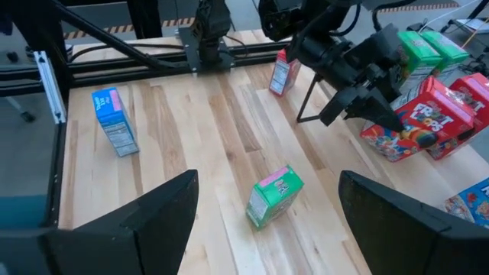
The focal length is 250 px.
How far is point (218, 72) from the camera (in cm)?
70.8
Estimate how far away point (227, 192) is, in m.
0.50
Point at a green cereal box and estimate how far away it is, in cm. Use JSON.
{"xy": [276, 191], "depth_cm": 37.5}
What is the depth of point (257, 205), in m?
0.40
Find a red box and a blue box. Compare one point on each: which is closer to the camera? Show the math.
Red box: pixel (435, 114), depth ≈ 31.7 cm
Blue box: pixel (111, 114), depth ≈ 42.6 cm
Compare the depths: 31.7 < 42.6
Closer to the camera: red box
